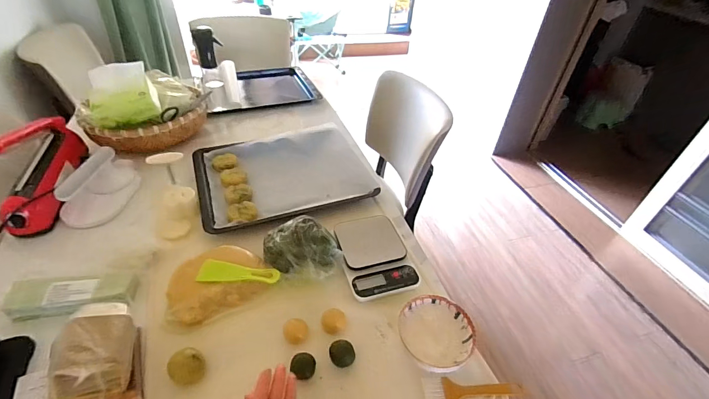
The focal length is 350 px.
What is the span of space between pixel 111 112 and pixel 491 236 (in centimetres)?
163.9

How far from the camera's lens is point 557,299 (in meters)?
1.525

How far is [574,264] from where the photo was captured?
1653 millimetres

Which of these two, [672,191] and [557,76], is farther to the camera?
[557,76]

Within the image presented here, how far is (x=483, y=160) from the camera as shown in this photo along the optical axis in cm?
225.5

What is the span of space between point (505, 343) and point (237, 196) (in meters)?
1.169

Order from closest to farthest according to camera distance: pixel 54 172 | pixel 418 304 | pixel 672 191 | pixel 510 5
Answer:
pixel 418 304
pixel 54 172
pixel 672 191
pixel 510 5

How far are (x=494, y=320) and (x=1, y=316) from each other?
4.719 feet

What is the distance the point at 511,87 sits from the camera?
6.848ft

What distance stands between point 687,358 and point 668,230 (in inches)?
26.56

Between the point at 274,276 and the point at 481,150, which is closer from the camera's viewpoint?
the point at 274,276

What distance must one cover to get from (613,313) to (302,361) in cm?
153.3

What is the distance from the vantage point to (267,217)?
759 millimetres

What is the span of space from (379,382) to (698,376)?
4.950 ft

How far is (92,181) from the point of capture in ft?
2.434

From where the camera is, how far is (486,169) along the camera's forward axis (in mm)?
2191

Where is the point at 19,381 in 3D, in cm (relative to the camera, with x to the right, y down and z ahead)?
(-46.5, 25.2, 48.5)

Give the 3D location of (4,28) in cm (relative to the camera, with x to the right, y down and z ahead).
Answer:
(-135.4, -66.1, 135.2)

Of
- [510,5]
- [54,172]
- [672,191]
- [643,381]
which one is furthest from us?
[510,5]

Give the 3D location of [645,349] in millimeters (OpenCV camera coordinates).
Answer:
(1143, 590, 1370)

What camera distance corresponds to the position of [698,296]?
153.5 centimetres

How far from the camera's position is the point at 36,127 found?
0.772 m

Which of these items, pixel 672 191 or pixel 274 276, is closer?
pixel 274 276
